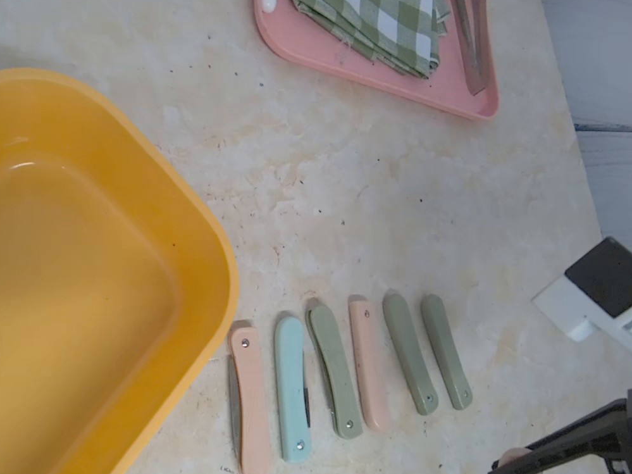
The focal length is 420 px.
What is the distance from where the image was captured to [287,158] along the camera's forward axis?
14.58 inches

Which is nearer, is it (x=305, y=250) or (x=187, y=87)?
(x=187, y=87)

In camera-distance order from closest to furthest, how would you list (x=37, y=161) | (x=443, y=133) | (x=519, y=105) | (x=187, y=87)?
(x=37, y=161) → (x=187, y=87) → (x=443, y=133) → (x=519, y=105)

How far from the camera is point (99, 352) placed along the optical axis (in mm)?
229

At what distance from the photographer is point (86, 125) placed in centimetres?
21.9

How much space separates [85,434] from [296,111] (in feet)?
0.96

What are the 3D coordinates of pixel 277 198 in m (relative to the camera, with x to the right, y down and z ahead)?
(-0.034, -0.028, 0.352)

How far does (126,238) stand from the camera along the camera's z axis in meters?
0.26

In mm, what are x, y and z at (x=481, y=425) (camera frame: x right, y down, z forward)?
(151, 170, 436)

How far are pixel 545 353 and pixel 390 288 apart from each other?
0.24m

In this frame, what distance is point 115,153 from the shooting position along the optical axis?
8.85 inches

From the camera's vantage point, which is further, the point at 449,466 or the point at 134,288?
the point at 449,466

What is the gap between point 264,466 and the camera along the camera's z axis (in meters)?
0.27

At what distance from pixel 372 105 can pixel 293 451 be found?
31.4 cm

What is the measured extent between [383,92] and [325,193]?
0.14 meters

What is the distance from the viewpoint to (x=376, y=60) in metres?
0.47

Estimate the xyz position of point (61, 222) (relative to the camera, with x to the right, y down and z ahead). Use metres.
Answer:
(-0.155, -0.010, 0.235)

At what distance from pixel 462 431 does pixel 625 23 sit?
63.8cm

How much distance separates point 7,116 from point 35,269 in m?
0.08

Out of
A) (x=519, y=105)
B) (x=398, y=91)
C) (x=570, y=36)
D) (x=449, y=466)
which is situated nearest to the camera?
(x=449, y=466)

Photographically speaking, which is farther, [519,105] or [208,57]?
[519,105]

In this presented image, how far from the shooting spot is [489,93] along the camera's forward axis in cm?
57.9

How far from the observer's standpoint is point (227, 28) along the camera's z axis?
0.36 m
